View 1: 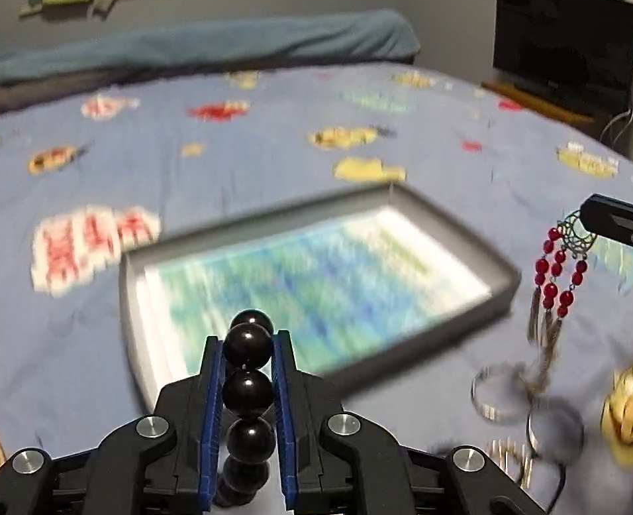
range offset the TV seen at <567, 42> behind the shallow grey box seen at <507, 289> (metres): 0.935
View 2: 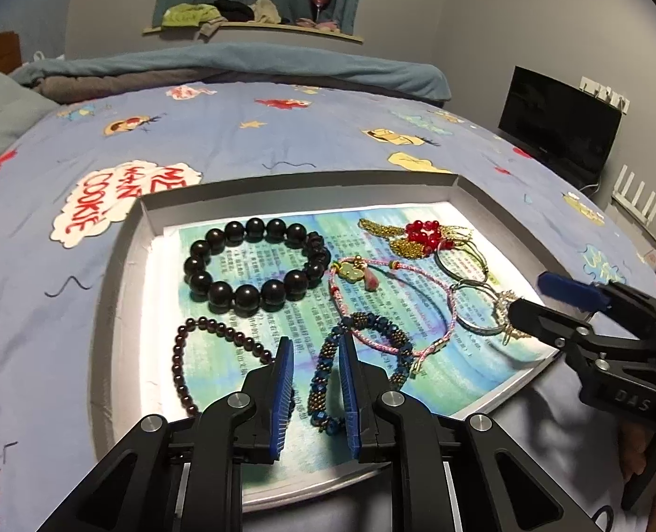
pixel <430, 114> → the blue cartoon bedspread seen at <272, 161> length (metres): 0.721
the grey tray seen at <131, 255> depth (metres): 0.148
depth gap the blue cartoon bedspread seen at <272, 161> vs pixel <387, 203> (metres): 0.050
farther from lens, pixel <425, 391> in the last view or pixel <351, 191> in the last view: pixel <351, 191> in the last view
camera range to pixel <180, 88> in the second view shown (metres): 0.623
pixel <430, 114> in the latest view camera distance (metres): 0.790
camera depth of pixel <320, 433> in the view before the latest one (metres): 0.074
